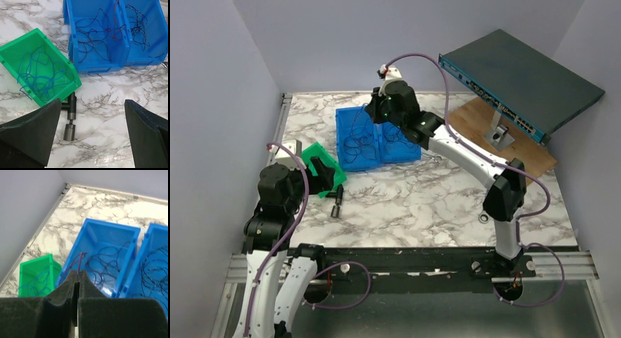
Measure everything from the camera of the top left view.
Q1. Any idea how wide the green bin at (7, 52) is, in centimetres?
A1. Close to 11.9 centimeters.

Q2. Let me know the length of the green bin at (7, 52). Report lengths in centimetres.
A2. 18.2 centimeters, roughly.

